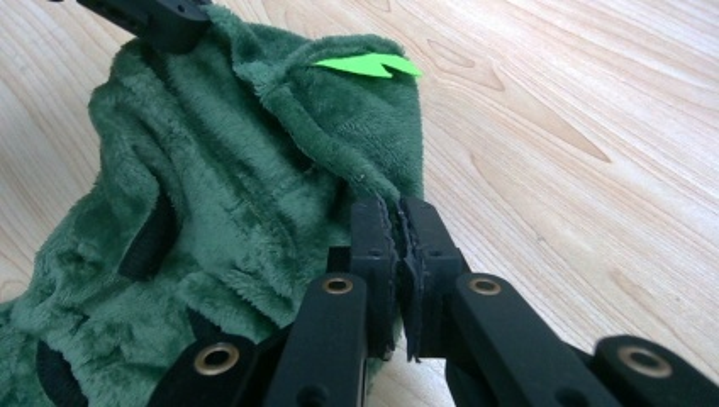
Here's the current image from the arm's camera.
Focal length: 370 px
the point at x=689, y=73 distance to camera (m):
0.220
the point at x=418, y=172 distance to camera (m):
0.113
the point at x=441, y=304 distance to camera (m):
0.076
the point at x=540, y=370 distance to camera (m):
0.049
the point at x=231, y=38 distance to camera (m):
0.123
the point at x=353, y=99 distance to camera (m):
0.112
